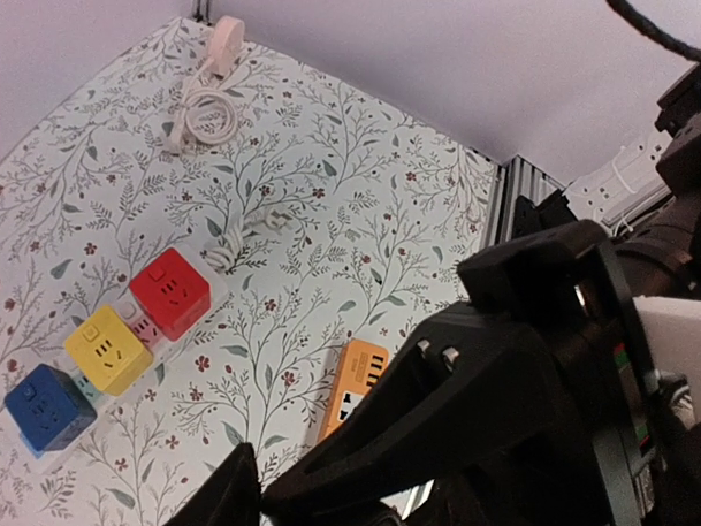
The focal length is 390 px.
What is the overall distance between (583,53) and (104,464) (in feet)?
2.865

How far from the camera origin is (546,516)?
0.084m

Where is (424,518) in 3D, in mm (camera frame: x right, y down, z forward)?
(25, 85, 110)

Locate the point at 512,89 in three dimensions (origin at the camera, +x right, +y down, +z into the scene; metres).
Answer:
(0.294, -0.314, 0.622)

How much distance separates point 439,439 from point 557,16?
668 mm

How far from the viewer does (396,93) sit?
0.728 meters

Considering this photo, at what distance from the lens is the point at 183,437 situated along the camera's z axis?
1.171 feet

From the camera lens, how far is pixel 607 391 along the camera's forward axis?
0.072 metres

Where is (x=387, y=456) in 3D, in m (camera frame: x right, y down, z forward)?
(0.008, 0.042, 0.078)

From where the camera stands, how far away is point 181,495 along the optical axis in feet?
1.080

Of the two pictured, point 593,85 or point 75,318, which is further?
point 593,85

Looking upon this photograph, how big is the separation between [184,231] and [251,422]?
24.2 centimetres

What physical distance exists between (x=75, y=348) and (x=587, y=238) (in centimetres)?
36.7

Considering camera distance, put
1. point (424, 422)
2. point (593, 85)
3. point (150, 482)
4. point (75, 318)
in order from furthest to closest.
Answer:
point (593, 85)
point (75, 318)
point (150, 482)
point (424, 422)

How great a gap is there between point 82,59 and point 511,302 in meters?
0.689

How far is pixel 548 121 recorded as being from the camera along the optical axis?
0.640 meters

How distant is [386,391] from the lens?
0.110 m

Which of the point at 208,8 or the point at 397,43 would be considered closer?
the point at 397,43

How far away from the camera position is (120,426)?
33.9cm

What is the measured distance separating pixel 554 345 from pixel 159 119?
60.0 centimetres

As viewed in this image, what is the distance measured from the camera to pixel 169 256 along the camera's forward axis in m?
0.347

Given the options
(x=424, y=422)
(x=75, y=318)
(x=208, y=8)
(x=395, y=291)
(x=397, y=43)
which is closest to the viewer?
(x=424, y=422)

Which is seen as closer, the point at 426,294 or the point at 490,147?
the point at 426,294
